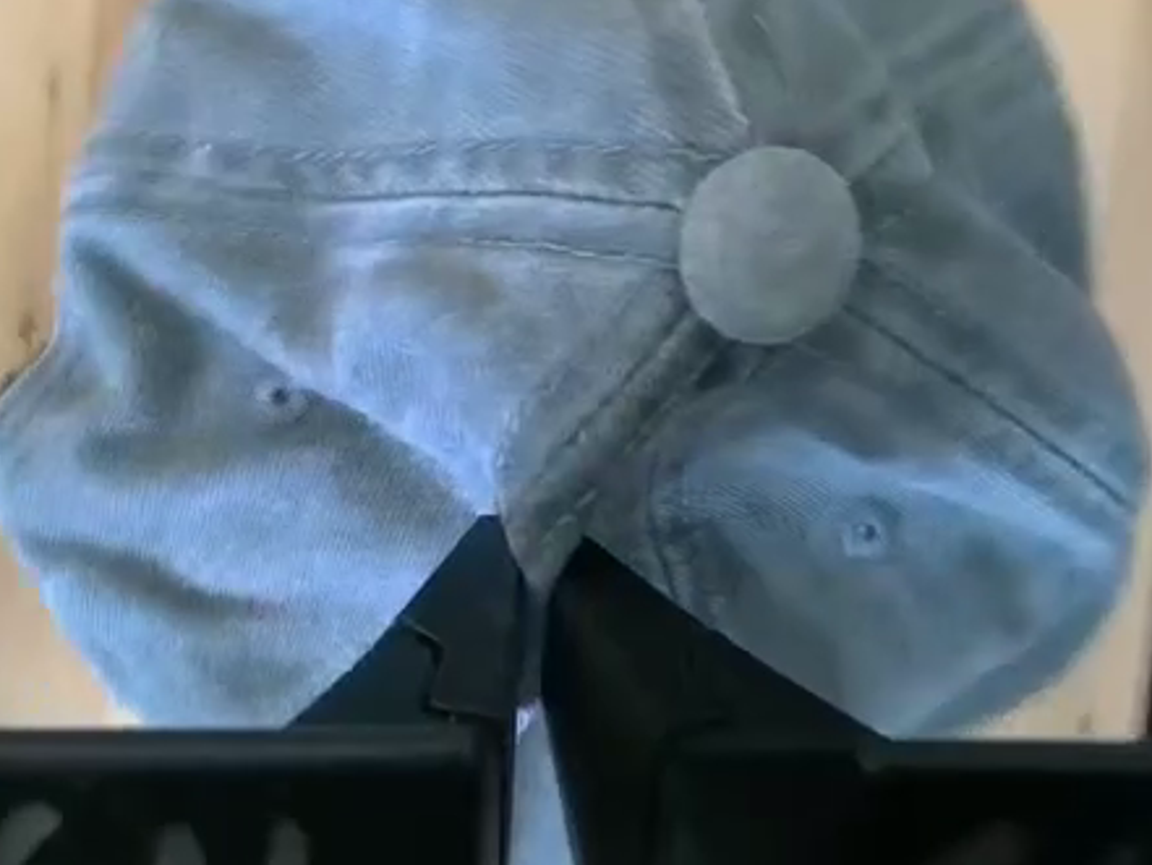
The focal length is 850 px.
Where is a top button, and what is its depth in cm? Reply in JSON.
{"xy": [766, 239], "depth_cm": 10.9}
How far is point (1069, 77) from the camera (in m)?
0.25
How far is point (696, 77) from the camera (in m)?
0.11
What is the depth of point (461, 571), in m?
0.09
